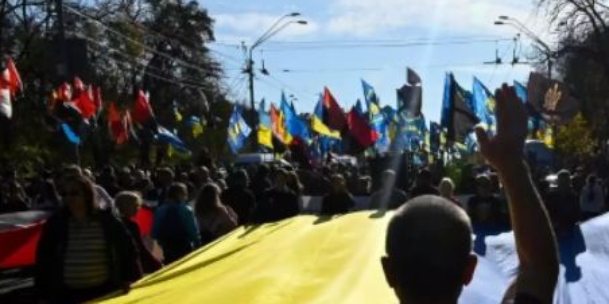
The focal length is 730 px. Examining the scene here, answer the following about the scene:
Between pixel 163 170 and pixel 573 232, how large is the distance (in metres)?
5.96

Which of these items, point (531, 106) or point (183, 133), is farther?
point (183, 133)

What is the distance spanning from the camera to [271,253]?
5.54 metres

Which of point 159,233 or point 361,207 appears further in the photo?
point 361,207

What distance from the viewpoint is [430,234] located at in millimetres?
1586

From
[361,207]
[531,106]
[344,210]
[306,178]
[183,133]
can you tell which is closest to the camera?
[344,210]

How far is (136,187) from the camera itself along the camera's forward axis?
1490 cm

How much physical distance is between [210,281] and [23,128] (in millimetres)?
33669

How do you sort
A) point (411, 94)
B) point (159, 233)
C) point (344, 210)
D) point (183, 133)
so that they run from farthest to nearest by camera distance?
point (183, 133) > point (411, 94) > point (344, 210) > point (159, 233)

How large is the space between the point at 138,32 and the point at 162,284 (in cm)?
4172

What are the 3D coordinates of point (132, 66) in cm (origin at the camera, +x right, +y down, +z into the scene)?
(-947, -483, 4271)

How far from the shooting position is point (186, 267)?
554cm

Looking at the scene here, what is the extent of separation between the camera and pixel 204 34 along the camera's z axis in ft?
176

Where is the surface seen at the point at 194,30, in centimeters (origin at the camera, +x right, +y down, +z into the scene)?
(-749, -851, 5229)

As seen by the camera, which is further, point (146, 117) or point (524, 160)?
point (146, 117)

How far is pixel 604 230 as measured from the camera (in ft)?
19.7

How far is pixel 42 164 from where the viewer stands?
35.9 metres

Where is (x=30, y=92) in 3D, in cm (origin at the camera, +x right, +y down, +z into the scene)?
(-1189, -268, 3423)

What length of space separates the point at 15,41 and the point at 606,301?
32340 millimetres

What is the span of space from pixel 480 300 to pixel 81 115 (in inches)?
638

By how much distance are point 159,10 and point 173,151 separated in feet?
34.7

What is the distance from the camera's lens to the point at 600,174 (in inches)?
1026

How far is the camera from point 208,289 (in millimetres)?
4479
